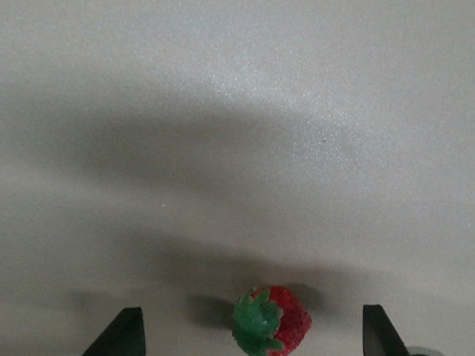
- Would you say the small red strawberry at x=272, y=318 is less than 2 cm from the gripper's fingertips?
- Yes.
